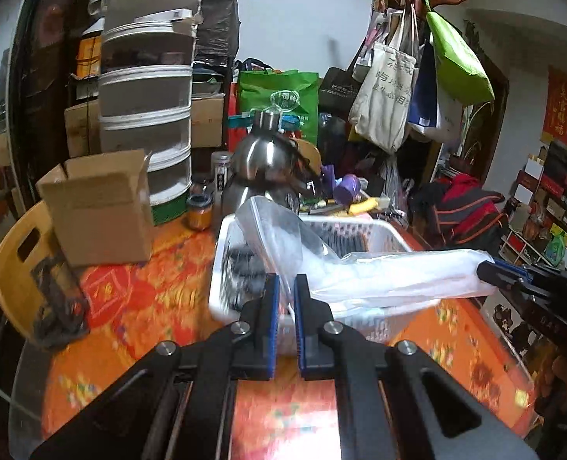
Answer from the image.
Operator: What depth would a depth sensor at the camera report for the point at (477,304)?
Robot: ~409 millimetres
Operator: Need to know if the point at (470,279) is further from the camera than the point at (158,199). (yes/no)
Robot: no
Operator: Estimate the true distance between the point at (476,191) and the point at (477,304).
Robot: ~514 millimetres
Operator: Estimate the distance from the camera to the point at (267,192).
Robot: ~438 millimetres
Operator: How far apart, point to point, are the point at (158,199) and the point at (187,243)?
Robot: ~131 millimetres
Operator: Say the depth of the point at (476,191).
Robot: ~694 millimetres
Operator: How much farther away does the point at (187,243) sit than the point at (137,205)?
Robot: ~139 millimetres
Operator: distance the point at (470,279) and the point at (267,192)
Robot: ~359 millimetres
